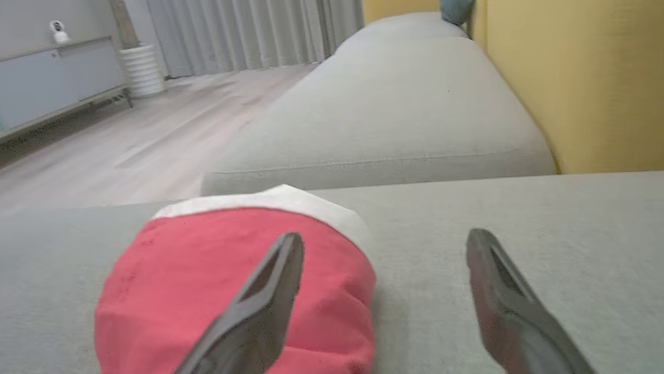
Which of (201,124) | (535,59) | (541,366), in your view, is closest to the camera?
(541,366)

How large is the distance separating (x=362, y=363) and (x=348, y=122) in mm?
526

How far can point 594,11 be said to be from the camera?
44.9 centimetres

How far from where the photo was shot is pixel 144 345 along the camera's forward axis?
193 mm

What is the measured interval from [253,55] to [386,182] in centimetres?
359.9

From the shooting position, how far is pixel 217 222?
0.756ft

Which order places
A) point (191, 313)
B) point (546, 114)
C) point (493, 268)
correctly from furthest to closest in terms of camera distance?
point (546, 114), point (191, 313), point (493, 268)

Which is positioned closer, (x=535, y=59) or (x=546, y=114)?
(x=546, y=114)

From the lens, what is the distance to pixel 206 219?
0.236m

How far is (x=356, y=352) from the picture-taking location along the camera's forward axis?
18.3 centimetres

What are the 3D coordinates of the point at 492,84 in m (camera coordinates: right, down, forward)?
(0.325, -0.208, 0.807)

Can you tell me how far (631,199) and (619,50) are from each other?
215 mm

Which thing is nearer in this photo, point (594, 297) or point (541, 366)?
point (541, 366)

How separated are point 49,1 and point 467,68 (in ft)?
10.316

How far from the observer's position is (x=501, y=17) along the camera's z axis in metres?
1.085

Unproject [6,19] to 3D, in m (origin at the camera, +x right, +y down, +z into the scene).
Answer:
(-1.963, -1.009, 2.677)

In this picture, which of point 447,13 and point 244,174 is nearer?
point 244,174

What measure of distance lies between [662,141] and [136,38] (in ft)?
12.191

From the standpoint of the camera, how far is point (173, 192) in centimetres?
151.9

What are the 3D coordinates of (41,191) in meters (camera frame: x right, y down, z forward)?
(-1.179, 0.022, 1.780)

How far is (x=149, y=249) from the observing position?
23.8cm

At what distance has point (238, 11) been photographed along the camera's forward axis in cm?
374.6

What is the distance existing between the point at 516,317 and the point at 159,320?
0.177m
